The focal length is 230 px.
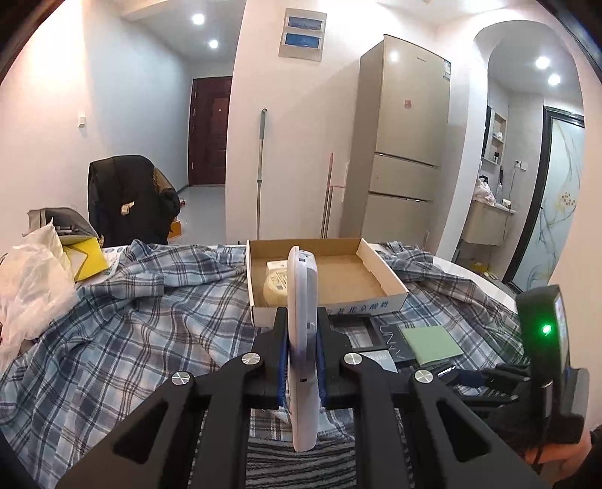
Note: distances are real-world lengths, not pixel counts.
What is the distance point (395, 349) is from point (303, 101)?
1.71 metres

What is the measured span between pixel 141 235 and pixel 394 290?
4.684 ft

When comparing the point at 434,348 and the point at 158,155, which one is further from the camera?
the point at 158,155

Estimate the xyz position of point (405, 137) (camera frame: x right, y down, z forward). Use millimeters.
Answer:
(635, -705, 1167)

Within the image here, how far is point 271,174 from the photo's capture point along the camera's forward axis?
166.3cm

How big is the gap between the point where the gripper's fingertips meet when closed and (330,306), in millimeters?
179

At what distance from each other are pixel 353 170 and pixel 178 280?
59.78 inches

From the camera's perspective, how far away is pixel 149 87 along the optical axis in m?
1.81

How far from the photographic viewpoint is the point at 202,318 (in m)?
0.30

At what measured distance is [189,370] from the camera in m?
0.21

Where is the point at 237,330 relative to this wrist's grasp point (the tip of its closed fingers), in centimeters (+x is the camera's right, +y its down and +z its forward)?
(-8.3, 6.6, 15.6)

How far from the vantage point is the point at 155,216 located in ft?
4.04

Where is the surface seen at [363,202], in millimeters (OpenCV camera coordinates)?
(403, -328, 1422)

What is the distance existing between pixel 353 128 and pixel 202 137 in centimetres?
324.5

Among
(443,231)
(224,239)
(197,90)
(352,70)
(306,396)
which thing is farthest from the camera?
(197,90)

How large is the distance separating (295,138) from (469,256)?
2.38 metres

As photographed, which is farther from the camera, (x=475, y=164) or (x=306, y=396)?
(x=475, y=164)

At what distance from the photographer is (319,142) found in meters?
1.59

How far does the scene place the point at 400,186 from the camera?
1.32 m

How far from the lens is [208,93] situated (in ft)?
10.56

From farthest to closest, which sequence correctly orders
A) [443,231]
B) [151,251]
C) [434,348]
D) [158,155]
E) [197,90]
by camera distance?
[197,90] → [158,155] → [443,231] → [151,251] → [434,348]

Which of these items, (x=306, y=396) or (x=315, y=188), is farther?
(x=315, y=188)

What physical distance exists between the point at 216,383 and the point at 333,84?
1.88m

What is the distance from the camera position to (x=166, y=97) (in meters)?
2.35

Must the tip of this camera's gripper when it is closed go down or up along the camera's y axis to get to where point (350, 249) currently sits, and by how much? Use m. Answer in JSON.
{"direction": "up", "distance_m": 0.044}

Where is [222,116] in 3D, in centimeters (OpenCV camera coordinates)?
(-141.9, -248.5, 346.6)

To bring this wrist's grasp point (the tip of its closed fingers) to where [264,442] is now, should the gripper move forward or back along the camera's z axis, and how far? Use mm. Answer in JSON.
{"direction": "forward", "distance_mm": 23}
